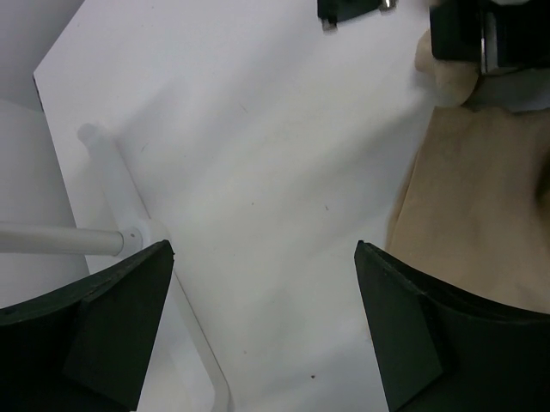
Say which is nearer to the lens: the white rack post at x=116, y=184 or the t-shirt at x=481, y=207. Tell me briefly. The t-shirt, it seems.
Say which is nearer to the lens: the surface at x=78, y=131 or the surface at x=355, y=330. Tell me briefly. The surface at x=355, y=330, it seems.
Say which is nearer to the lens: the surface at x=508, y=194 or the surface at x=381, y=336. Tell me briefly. The surface at x=381, y=336, it seems.
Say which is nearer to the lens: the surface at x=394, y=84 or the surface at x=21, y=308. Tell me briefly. The surface at x=21, y=308, it seems.
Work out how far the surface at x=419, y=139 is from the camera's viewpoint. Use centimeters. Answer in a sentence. It's 24.2 cm away.
